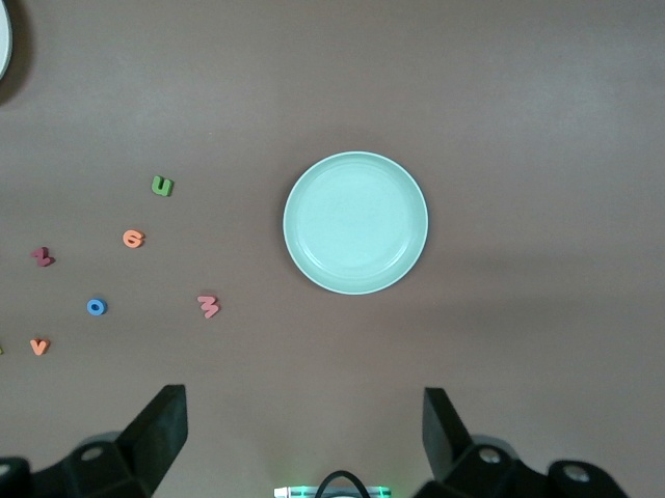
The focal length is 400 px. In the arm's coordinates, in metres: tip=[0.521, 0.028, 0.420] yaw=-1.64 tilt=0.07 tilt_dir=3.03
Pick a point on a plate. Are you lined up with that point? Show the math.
Plate: pixel (356, 208)
Going straight down, the gripper lands at: (325, 236)
Offset right in the picture ~ 0.045 m
Offset up in the picture ~ 0.041 m
Picture right, in the arm's axes = (cos(yaw), sin(yaw)) = (cos(-1.64), sin(-1.64)) = (-0.069, -0.998)
Picture up, in the arm's axes = (-sin(yaw), cos(yaw)) = (0.998, -0.069)
Move = offset right * picture right + offset up * picture up = 0.045 * (-0.069, -0.998) + 0.041 * (0.998, -0.069) = (0.038, -0.048) m
Target = tip + move = (0.521, 0.028) + (0.038, -0.048) = (0.559, -0.020) m
Length of the move = sqrt(0.038**2 + (-0.048)**2) = 0.061 m
Lined up (within 0.02 m)? 0.061 >= 0.02, so no
